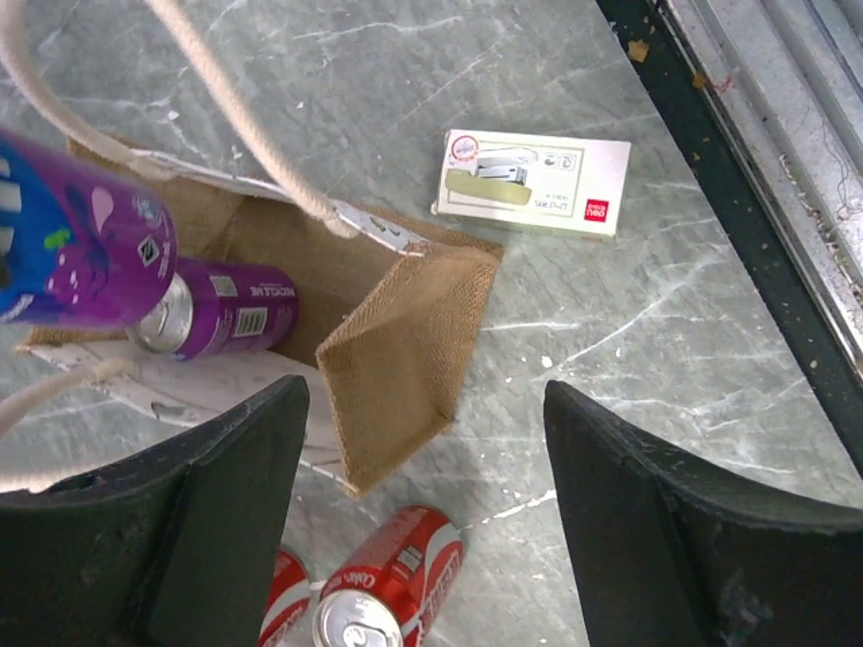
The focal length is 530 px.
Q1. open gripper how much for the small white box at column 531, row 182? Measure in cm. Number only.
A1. 5.3

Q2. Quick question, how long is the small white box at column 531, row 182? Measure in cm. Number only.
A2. 11.0

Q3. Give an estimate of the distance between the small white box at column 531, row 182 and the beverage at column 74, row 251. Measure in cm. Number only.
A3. 23.9

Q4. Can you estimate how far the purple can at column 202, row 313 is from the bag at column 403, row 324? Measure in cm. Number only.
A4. 11.9

